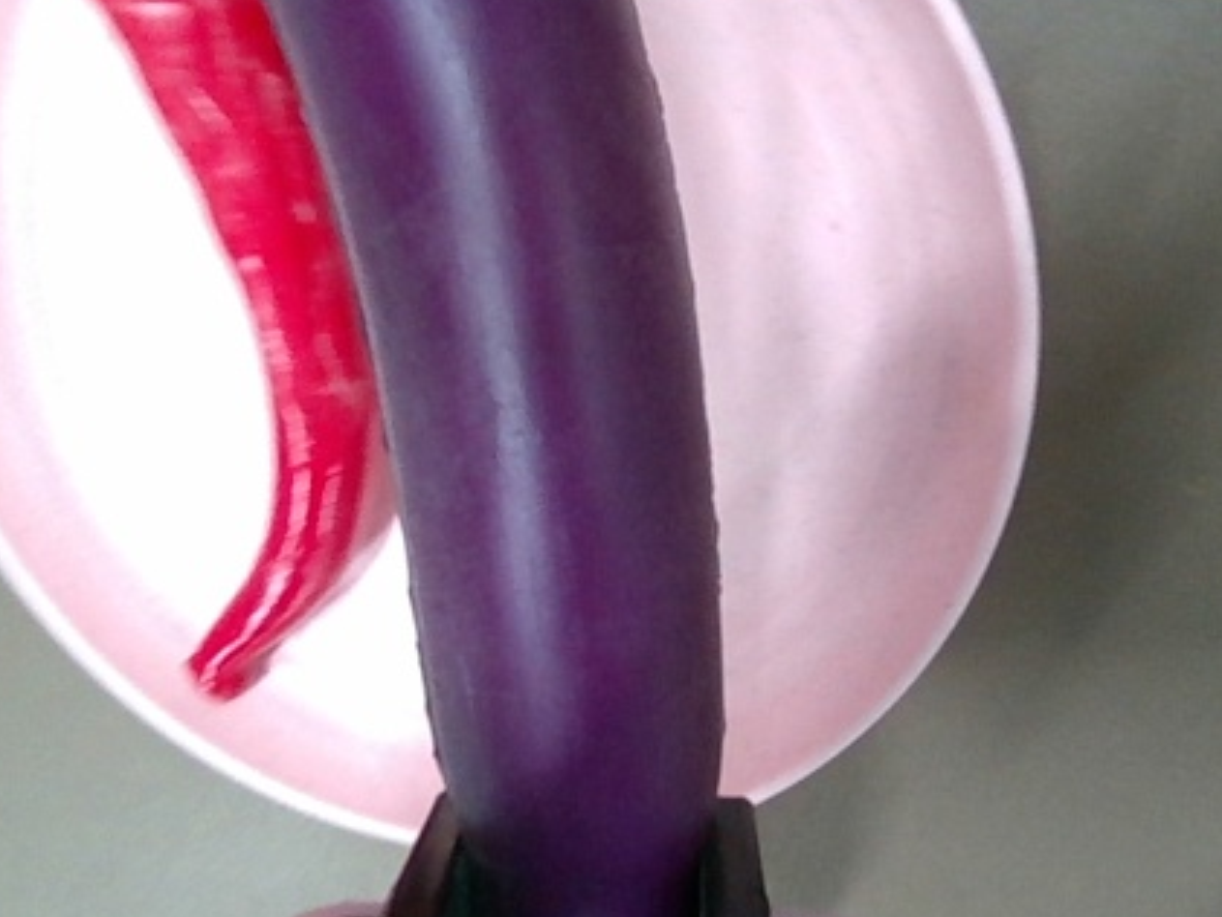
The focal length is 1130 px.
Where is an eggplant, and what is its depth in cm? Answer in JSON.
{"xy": [451, 1], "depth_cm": 8.9}
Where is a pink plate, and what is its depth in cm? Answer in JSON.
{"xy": [56, 297], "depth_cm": 21.2}
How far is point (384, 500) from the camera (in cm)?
20.5
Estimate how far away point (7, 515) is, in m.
0.22
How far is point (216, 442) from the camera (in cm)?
22.0
